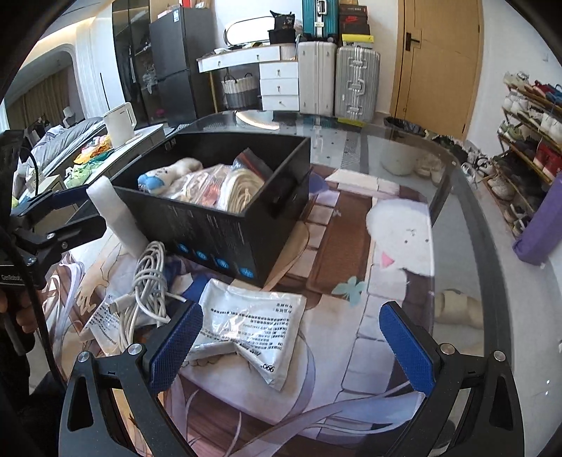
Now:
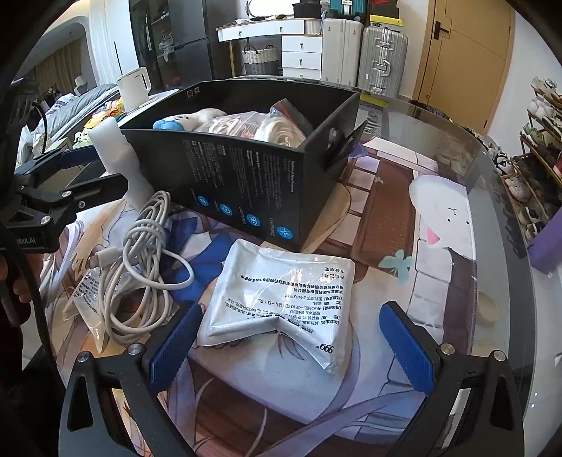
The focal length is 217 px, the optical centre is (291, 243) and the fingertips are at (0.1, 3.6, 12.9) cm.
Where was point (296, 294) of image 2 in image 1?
[252, 325]
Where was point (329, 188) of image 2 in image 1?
[288, 228]
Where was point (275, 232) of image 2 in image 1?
[240, 272]
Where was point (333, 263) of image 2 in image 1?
[285, 299]
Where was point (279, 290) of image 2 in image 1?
[239, 321]
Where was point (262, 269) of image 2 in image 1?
[228, 303]
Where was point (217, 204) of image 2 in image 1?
[194, 251]
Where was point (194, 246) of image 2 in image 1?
[180, 285]
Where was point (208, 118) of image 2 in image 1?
[184, 170]
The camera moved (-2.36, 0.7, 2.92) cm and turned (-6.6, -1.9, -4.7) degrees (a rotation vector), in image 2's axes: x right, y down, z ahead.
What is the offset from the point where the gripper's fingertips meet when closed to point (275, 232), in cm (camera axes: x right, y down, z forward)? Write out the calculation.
Match in image 1: (240, 272)
Lens distortion: small
Without the rotation = (240, 272) rotated by (6.6, 1.9, 4.7) degrees = (247, 243)
Disparity in x = 247 - 275 = -28 px
Pixels from centre = 247 - 291 = -44 px
Depth = (focal length * move right - pixels from centre * move ahead) / disparity = (217 * (-2.36) - (-44) * 2.92) / (-28) = (-512.12 - (-128.48)) / (-28) = -383.64 / (-28) = 13.7 cm
Right of the camera = (x - centre x) * depth / focal length = (275 - 291) * 13.7 / 217 = -1.0 cm
Down from the camera = (y - centre y) * depth / focal length = (232 - 243) * 13.7 / 217 = -0.7 cm
Offset = (right, down, depth) - fingertips = (-1.0, -0.7, 13.7) - (0.1, 3.6, 12.9) = (-1.1, -4.3, 0.8) cm
Between the fingers? no
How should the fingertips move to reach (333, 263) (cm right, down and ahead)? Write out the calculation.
Match in image 1: (285, 299)
Lens distortion: small
Without the rotation = (285, 299) rotated by (6.6, 1.9, 4.7) degrees = (289, 273)
Disparity in x = 289 - 333 = -44 px
Pixels from centre = 289 - 291 = -2 px
Depth = (focal length * move right - pixels from centre * move ahead) / disparity = (217 * (-2.36) - (-2) * 2.92) / (-44) = (-512.12 - (-5.84)) / (-44) = -506.28 / (-44) = 11.5 cm
Right of the camera = (x - centre x) * depth / focal length = (333 - 291) * 11.5 / 217 = 2.2 cm
Down from the camera = (y - centre y) * depth / focal length = (263 - 243) * 11.5 / 217 = 1.1 cm
Offset = (right, down, depth) - fingertips = (2.2, 1.1, 11.5) - (0.1, 3.6, 12.9) = (2.1, -2.5, -1.4) cm
Between the fingers? no
